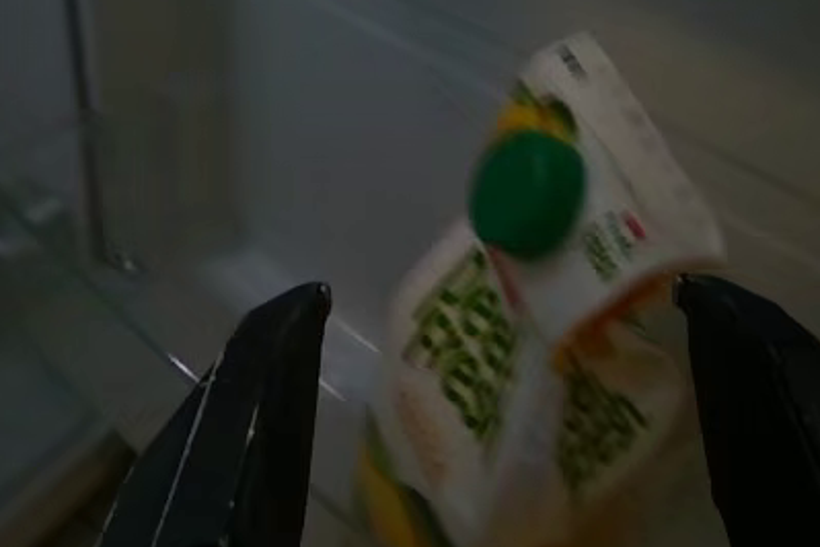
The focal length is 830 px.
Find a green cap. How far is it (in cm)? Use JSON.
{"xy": [529, 181], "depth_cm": 16.7}
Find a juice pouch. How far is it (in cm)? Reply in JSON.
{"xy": [525, 395], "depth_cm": 17.3}
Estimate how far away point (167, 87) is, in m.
0.352
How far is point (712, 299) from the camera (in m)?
0.100
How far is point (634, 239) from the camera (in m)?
0.155
